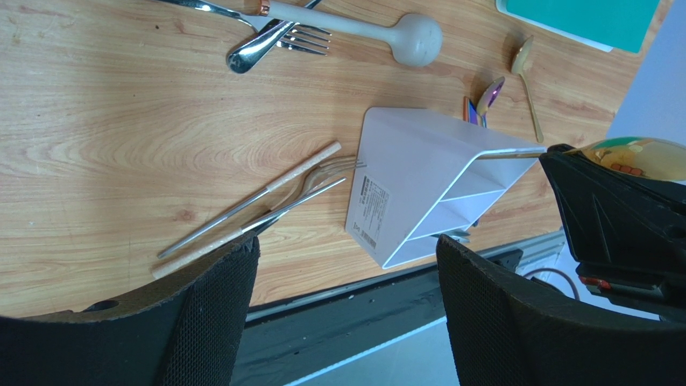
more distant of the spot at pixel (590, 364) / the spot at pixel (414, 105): the spot at pixel (414, 105)
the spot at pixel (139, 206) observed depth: 26.5 centimetres
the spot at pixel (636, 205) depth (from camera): 20.0 centimetres
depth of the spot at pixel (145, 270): 29.0 centimetres
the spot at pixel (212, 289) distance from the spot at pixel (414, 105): 31.9 centimetres
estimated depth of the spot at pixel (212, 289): 9.8 centimetres
